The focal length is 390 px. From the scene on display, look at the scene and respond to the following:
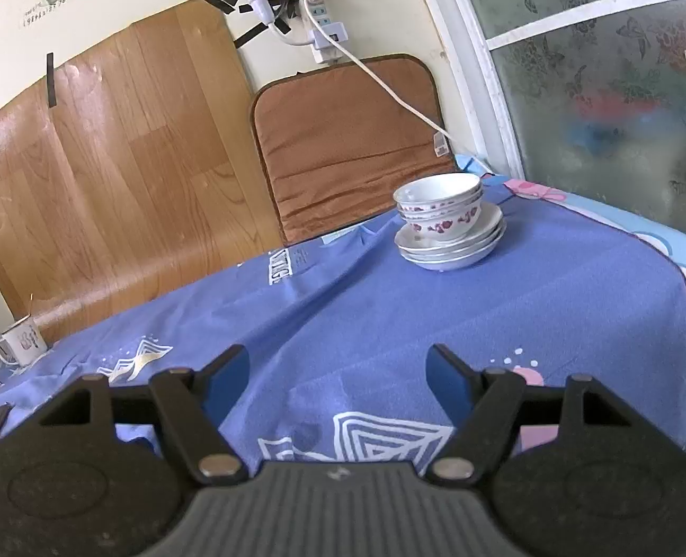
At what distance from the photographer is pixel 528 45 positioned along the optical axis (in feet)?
1.784

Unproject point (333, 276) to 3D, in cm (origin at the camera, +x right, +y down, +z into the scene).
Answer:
(-1.1, -0.3, 46.4)

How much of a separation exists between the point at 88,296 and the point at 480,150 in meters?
0.906

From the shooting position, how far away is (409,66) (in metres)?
0.706

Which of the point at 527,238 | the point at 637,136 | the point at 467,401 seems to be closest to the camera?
the point at 467,401

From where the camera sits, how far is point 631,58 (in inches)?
13.88

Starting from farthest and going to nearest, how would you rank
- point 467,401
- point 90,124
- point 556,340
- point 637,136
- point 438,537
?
point 90,124
point 637,136
point 556,340
point 467,401
point 438,537

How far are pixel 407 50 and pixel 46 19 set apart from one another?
2.667 feet

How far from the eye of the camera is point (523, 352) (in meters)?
0.251

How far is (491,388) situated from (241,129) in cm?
72.2

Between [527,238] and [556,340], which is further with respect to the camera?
[527,238]

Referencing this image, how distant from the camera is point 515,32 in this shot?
0.550m

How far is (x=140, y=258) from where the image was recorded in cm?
73.3

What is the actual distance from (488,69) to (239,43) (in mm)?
500

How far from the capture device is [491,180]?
607 mm

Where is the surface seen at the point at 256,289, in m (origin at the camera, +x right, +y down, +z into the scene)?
(-0.119, 0.016, 0.533)

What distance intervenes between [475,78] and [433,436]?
73.8 cm

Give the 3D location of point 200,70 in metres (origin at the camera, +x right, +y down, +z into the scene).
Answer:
(-0.272, -0.394, 0.643)

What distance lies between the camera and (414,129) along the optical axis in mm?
745

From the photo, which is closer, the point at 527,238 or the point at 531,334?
the point at 531,334

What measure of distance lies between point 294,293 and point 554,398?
39.0 cm

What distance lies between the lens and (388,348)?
306mm

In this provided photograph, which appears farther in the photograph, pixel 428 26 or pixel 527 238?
pixel 428 26
